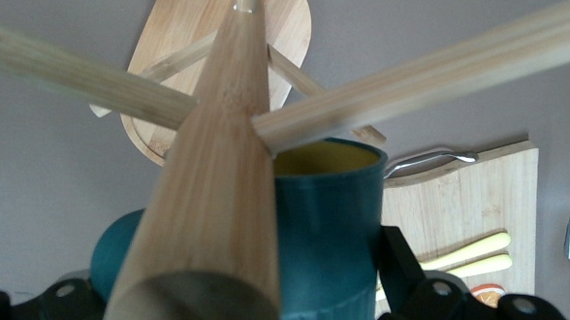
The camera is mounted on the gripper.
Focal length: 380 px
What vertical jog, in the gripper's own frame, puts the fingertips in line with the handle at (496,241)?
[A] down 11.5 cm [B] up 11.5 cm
A
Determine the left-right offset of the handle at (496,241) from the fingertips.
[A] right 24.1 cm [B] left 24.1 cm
A
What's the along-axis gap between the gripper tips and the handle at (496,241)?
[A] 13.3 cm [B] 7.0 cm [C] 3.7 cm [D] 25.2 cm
D
